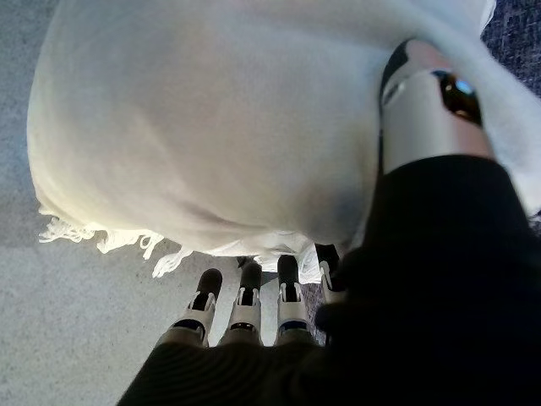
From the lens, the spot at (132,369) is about 37 cm away.
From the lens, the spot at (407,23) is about 9 cm away.
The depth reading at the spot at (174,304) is 40 cm.
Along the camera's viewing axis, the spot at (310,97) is 9 cm out.
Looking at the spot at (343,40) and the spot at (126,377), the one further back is the spot at (126,377).
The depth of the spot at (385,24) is 9 cm.
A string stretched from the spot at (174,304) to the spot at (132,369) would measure 10 cm.
